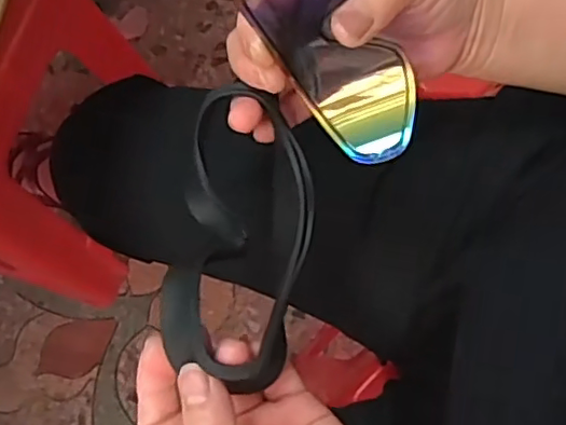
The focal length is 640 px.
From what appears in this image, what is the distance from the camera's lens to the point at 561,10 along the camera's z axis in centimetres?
32.3

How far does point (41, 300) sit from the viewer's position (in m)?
0.996

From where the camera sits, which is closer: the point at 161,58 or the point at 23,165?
the point at 23,165

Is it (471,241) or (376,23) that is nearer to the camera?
(376,23)

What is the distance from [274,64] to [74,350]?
0.823 m

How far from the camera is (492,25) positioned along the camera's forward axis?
32.2 cm

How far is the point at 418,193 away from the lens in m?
0.404

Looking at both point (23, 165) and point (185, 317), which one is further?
point (23, 165)

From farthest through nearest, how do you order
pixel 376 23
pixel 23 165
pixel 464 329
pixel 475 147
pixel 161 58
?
pixel 161 58 → pixel 23 165 → pixel 475 147 → pixel 464 329 → pixel 376 23

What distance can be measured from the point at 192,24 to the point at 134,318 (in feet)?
1.639

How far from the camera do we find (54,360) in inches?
38.67

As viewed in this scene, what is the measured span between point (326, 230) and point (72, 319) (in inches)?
27.34

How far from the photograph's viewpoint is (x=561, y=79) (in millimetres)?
351

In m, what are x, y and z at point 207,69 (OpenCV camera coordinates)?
(-0.128, -0.242, 1.081)

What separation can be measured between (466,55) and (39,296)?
84.4 centimetres

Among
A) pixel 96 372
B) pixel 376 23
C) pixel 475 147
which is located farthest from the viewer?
pixel 96 372

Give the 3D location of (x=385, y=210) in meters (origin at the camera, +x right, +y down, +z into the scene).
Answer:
(0.065, -0.001, 0.409)

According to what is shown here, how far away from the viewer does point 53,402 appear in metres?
0.969

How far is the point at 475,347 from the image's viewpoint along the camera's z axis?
1.102 feet

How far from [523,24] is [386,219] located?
141 mm

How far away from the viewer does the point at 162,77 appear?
42.02 inches

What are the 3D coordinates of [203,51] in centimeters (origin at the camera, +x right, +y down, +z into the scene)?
(-13.6, -27.4, 108.6)

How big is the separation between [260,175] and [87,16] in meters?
0.420
